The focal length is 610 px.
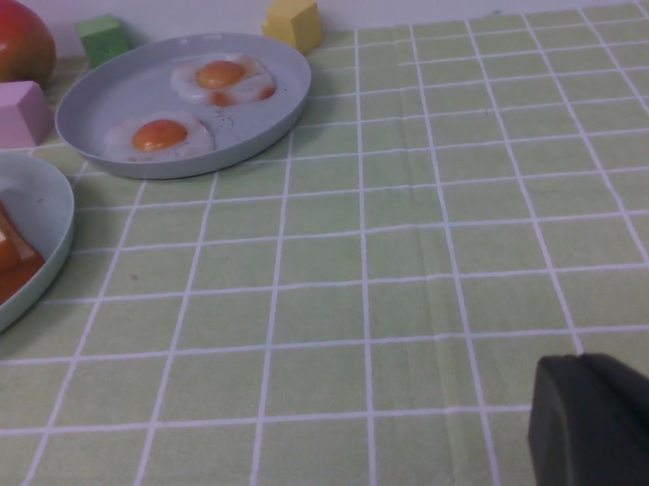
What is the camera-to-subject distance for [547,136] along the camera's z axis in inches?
15.34

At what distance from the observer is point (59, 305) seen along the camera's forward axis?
1.087 feet

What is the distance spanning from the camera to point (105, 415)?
0.277 metres

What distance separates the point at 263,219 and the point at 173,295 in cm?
7.1

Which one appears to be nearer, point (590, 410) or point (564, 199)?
point (590, 410)

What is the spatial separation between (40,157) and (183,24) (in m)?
0.185

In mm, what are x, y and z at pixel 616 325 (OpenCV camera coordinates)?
(133, 37, 278)

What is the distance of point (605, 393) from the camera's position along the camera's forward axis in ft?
0.309

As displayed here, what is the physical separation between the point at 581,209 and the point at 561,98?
117 mm

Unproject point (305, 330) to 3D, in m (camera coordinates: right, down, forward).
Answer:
(-0.009, 0.043, 0.298)

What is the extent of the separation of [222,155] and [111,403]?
17.2 centimetres

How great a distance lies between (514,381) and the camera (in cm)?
26.3

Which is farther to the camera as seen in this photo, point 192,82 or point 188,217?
point 192,82

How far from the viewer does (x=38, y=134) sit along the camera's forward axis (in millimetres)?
456

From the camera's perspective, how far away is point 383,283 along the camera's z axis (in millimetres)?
315

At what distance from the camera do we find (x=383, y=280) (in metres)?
0.316

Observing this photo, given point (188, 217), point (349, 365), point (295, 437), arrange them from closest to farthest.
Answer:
point (295, 437) < point (349, 365) < point (188, 217)

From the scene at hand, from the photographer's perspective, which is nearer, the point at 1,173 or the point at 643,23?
the point at 1,173

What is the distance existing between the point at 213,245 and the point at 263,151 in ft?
0.305

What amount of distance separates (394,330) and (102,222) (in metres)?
0.199

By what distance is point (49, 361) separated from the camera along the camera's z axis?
0.304 meters

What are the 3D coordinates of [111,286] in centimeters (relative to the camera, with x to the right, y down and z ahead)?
(-11.7, 2.4, 33.8)

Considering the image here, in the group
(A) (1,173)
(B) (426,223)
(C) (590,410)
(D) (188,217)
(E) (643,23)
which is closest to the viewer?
(C) (590,410)
